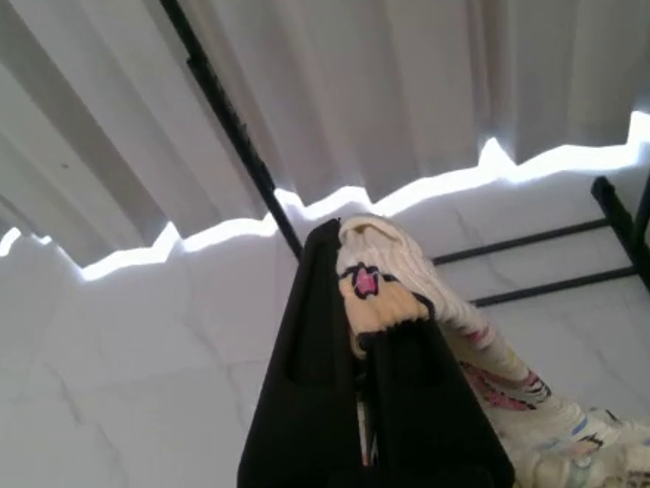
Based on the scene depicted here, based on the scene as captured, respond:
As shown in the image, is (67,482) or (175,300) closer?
(67,482)

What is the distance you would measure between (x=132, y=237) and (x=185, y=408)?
2.061ft

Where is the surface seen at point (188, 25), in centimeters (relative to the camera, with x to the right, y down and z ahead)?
(-17.7, -28.3, 61.7)

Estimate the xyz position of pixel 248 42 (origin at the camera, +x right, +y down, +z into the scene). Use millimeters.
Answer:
(-171, -456, 1081)

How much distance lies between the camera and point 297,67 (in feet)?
3.704

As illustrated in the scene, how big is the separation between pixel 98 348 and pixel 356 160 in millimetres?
900

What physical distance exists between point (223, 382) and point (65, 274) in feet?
2.474

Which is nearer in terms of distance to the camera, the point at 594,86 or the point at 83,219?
the point at 594,86

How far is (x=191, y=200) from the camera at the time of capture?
1.436 metres

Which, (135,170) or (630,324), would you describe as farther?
(135,170)

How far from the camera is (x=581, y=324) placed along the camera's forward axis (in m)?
1.051

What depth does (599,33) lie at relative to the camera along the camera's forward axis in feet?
3.530

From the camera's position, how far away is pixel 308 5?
1.015m

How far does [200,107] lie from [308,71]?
0.282 meters

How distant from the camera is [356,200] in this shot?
1.413m

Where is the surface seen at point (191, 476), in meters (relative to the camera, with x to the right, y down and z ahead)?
(-0.296, 0.518, 1.044)

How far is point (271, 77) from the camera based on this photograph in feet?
3.752

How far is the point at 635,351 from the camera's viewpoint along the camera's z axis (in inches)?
39.04

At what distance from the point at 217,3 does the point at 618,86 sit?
3.108ft

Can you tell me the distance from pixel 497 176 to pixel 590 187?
227 millimetres

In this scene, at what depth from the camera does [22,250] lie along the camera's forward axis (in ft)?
5.440
